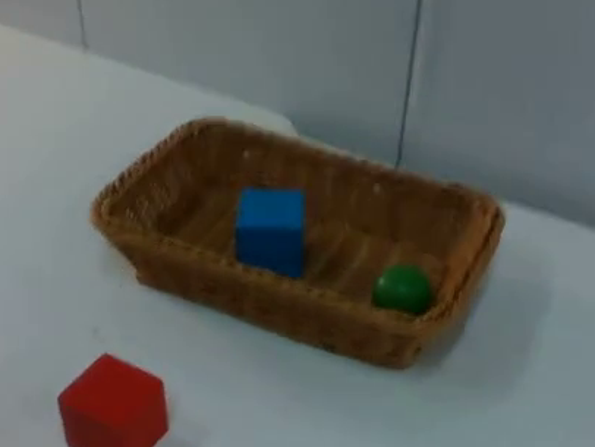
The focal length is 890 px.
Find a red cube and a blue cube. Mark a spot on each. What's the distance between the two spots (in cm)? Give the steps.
Red cube: at (112, 409), depth ≈ 55.6 cm
Blue cube: at (268, 233), depth ≈ 68.1 cm
Offset across the image ≈ 15.5 cm
Depth offset = 68.1 - 55.6 = 12.5 cm
Straight-line distance = √(offset across the image² + depth offset²) = √(15.5² + 12.5²) = 19.9 cm
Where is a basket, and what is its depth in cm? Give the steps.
Position in the image: (375, 216)
Edges: (108, 186), (472, 290)
Apparent span = √((472 - 108)² + (290 - 186)²) = 379 px
Physical span ≈ 30.2 cm
Distance from the camera = focal length · physical span / apparent span = 890 · 30.2 / 379 = 70.9 cm
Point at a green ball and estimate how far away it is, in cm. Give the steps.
Position in the image: (402, 289)
Edges: (376, 282), (432, 293)
Apparent span = √((432 - 376)² + (293 - 282)²) = 57 px
Physical span ≈ 4.1 cm
Distance from the camera = focal length · physical span / apparent span = 890 · 4.1 / 57 = 64.0 cm
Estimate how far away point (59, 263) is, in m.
0.746
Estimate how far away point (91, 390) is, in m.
0.568
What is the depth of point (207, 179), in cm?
81.1
